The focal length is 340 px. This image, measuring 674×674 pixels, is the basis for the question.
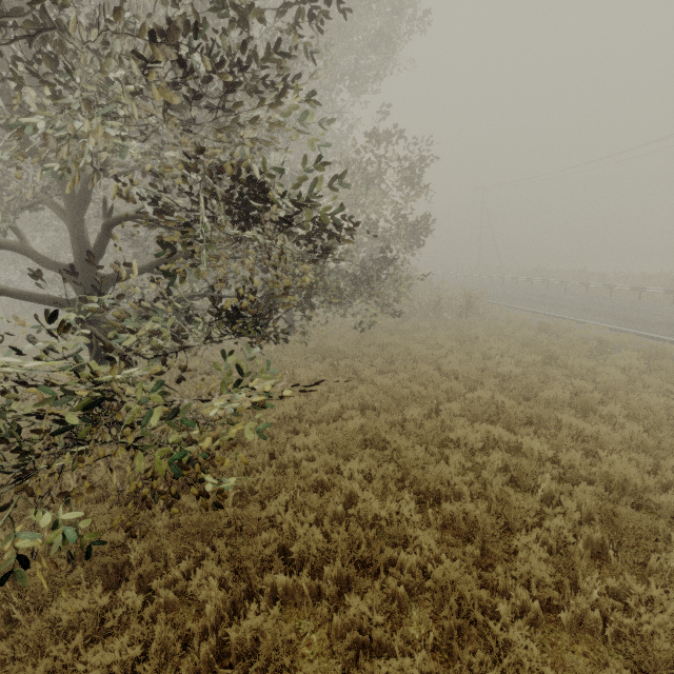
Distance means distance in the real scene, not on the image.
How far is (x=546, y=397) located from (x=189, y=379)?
32.9ft

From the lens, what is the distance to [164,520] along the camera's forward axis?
542cm

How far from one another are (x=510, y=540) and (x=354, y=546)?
240cm

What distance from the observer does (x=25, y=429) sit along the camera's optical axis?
880 cm

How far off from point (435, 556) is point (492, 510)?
118cm

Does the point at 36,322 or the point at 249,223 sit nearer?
the point at 249,223

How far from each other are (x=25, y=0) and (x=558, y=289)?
34519mm

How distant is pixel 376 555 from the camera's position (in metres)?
4.76

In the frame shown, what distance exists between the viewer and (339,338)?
53.0 feet

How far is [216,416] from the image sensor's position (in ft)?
28.3

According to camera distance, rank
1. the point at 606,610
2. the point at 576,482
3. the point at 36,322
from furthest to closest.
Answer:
1. the point at 36,322
2. the point at 576,482
3. the point at 606,610

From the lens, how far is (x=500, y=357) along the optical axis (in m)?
12.8

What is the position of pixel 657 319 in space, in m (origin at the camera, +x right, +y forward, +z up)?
(14.76, 15.51, 0.80)

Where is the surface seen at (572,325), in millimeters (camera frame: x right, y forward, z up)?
(10291, 14734, 483)

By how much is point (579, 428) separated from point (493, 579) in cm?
433

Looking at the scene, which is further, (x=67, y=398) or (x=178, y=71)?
(x=67, y=398)

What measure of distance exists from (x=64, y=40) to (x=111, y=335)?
3.81 metres

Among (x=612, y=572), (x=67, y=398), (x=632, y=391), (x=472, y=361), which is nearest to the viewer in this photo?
(x=67, y=398)

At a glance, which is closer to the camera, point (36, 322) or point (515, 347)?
point (515, 347)

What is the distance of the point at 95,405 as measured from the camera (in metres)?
3.36

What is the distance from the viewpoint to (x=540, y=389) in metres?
8.93

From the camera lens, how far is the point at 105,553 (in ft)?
14.7
